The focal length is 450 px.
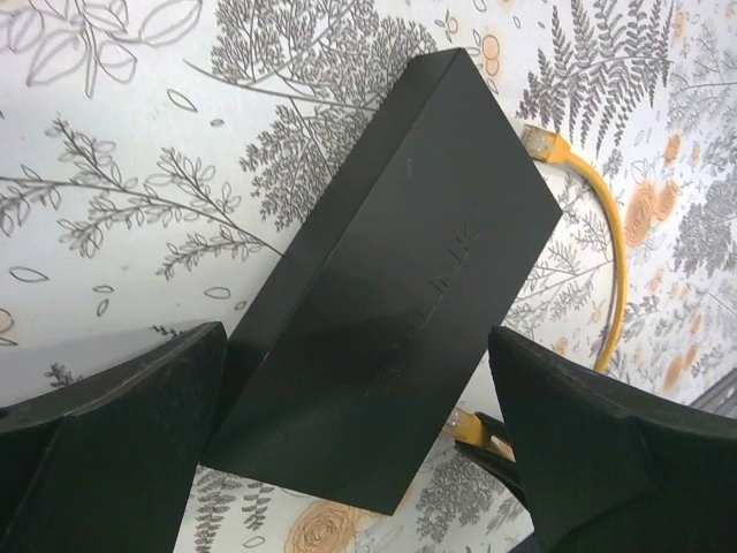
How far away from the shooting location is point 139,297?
0.135 meters

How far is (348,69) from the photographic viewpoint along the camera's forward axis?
6.15 inches

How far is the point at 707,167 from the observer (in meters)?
0.368

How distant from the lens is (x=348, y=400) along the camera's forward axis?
16.2 cm

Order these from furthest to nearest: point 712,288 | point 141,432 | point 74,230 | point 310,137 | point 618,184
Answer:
point 712,288 > point 618,184 > point 310,137 > point 74,230 > point 141,432

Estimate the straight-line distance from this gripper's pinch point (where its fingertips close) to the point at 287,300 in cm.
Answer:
2.5

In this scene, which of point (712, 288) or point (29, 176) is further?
point (712, 288)

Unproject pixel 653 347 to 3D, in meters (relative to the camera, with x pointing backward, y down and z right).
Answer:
(-0.394, 0.059, 0.259)

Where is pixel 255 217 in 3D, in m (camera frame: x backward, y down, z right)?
(-0.150, -0.021, -0.035)

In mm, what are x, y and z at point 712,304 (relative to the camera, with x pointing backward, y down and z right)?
(-463, 25, 366)

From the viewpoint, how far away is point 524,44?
0.205 m

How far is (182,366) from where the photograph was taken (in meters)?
0.115

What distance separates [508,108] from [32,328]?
7.99 inches

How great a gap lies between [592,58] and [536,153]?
0.076 metres

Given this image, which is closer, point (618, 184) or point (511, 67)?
point (511, 67)

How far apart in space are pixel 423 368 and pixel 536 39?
160 millimetres

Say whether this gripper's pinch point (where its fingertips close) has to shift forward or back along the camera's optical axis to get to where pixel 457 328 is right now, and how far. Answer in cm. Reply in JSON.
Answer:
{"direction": "forward", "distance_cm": 3.8}

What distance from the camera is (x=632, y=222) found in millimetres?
312

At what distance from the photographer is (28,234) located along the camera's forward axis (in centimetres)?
11.5

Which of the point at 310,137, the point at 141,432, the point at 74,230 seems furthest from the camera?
the point at 310,137

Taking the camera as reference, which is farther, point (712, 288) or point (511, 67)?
point (712, 288)

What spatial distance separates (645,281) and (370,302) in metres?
0.292

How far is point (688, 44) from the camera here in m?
0.296

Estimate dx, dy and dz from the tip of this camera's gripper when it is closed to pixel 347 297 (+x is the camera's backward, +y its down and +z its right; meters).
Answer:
(-0.001, -0.012, -0.003)

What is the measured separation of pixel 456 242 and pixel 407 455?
3.64 inches

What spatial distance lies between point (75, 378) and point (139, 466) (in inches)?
2.03

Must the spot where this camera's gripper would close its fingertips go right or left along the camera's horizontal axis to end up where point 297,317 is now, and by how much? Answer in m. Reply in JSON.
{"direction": "left", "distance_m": 0.018}
